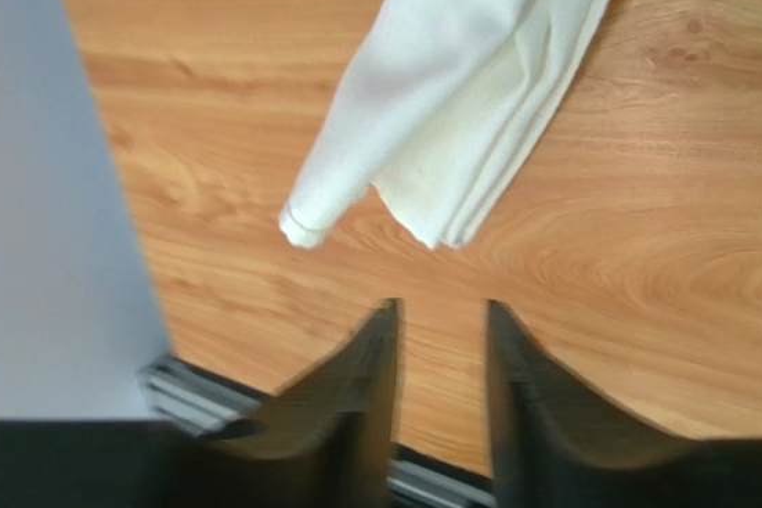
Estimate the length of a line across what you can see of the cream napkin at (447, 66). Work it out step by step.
Physical size: about 8.8 cm
Edges: (370, 32), (553, 113)
Size in pixels = sqrt((553 - 370)^2 + (113 - 32)^2) = 200 px
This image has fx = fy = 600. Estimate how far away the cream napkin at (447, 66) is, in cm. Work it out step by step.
Depth = focal length * physical size / size in pixels = 600 * 8.8 / 200 = 26.4 cm
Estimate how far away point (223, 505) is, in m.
0.040
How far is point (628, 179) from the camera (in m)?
0.260
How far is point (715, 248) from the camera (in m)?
0.253
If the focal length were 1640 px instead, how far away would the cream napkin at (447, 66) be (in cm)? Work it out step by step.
Depth = focal length * physical size / size in pixels = 1640 * 8.8 / 200 = 72.2 cm
